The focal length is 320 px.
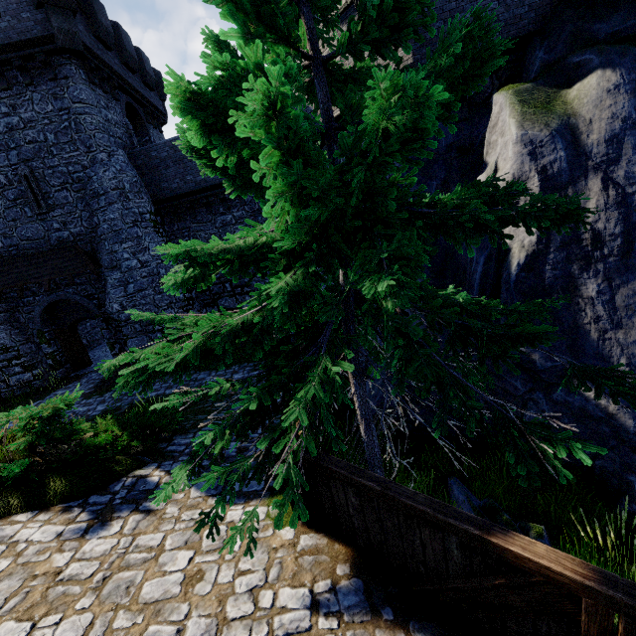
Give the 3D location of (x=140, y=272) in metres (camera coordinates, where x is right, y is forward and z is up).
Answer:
(-8.54, 15.30, 2.18)

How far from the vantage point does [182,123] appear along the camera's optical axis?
3.26 metres

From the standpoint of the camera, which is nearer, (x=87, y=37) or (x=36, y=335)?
(x=87, y=37)

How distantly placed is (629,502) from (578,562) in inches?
184

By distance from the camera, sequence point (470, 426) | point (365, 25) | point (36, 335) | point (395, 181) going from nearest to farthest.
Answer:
point (470, 426) < point (365, 25) < point (395, 181) < point (36, 335)

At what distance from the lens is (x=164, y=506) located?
4852 mm

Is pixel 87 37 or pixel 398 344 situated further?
pixel 87 37

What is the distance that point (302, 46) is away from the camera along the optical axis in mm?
3863

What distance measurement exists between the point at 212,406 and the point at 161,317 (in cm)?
581

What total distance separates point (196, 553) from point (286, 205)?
14.1 ft

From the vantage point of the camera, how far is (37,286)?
15.9 m

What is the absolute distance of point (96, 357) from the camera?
1998 centimetres

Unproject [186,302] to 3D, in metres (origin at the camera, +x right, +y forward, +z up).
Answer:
(-6.91, 16.69, 0.81)

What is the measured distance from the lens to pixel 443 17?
6918mm

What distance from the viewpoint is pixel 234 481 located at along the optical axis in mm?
2836

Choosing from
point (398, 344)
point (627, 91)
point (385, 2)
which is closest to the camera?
point (398, 344)

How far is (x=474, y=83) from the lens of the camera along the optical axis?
131 inches

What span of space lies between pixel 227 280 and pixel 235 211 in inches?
154

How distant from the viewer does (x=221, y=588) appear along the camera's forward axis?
3.50 m

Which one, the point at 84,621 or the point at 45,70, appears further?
the point at 45,70

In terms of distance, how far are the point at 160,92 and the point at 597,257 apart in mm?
27295

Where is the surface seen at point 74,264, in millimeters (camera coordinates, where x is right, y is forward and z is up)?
(-11574, 15086, 2522)

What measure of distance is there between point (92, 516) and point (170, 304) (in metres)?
12.6
